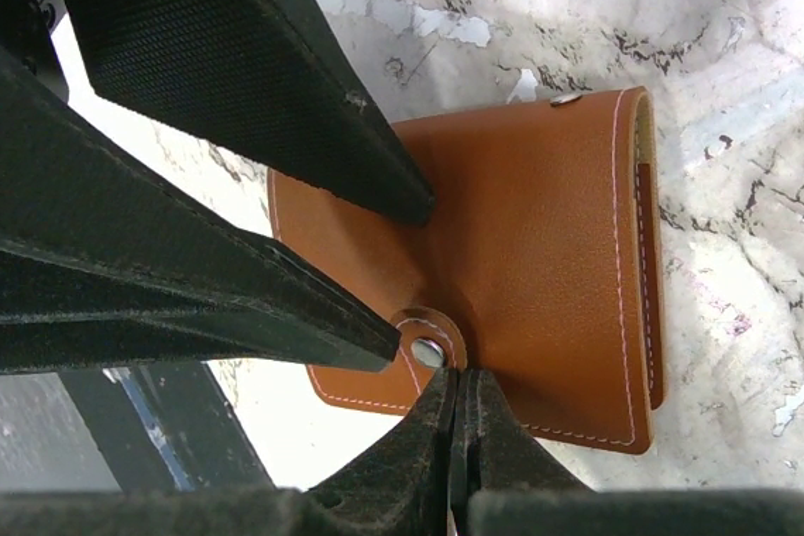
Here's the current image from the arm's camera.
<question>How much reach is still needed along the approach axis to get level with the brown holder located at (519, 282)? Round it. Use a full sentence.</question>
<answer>Projected onto the approach axis, the distance from the fingertips to the brown holder located at (519, 282) comes to 1cm.</answer>
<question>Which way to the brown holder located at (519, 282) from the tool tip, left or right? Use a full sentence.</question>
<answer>With the gripper as reference, the brown holder located at (519, 282) sits to the right.</answer>
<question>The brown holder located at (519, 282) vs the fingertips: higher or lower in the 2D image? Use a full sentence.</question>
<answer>In the 2D image, the brown holder located at (519, 282) appears higher than the fingertips.</answer>
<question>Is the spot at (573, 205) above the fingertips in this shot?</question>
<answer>Yes.</answer>
